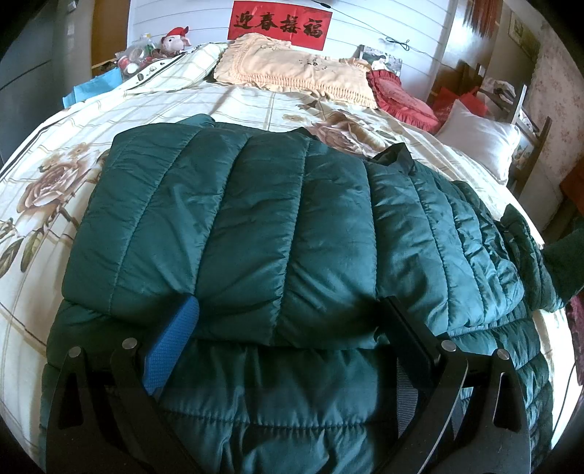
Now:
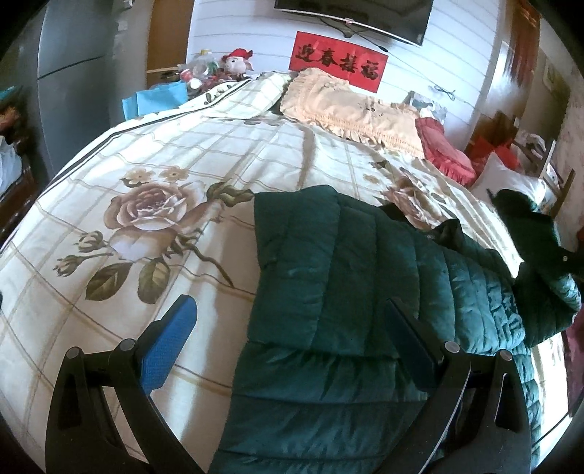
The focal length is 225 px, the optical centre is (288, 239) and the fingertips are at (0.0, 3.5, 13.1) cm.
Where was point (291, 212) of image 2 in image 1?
[130, 142]
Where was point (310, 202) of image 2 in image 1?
[160, 130]
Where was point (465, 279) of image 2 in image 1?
[407, 201]
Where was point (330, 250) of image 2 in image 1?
[160, 176]
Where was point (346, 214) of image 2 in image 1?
[203, 133]
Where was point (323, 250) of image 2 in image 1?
[150, 177]
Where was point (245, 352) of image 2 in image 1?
[59, 310]
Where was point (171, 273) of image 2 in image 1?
[42, 239]
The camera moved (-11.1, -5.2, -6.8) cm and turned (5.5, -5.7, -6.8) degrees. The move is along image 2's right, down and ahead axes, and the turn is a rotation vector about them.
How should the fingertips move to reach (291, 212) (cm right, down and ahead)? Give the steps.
In image 1: (130, 142)
Lens distortion: too large to triangulate
Depth ≈ 23.4 cm
Right of the camera = (x − centre x) × depth ÷ focal length = (291 − 288) × 23.4 ÷ 225 = 0.3 cm
Down from the camera = (y − centre y) × depth ÷ focal length = (212 − 239) × 23.4 ÷ 225 = -2.8 cm
Offset = (right, down, depth) − fingertips = (0.3, -2.8, 23.4) − (0.0, 3.5, 13.1) = (0.3, -6.3, 10.3) cm
Would the fingertips close on that exact spot? no
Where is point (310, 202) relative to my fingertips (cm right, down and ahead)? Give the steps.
In image 1: (160, 130)
Lens distortion: too large to triangulate
Depth ≈ 24.9 cm
Right of the camera = (x − centre x) × depth ÷ focal length = (310 − 288) × 24.9 ÷ 225 = 2.4 cm
Down from the camera = (y − centre y) × depth ÷ focal length = (202 − 239) × 24.9 ÷ 225 = -4.1 cm
Offset = (right, down, depth) − fingertips = (2.4, -4.1, 24.9) − (0.0, 3.5, 13.1) = (2.4, -7.6, 11.8) cm
Would the fingertips close on that exact spot? no
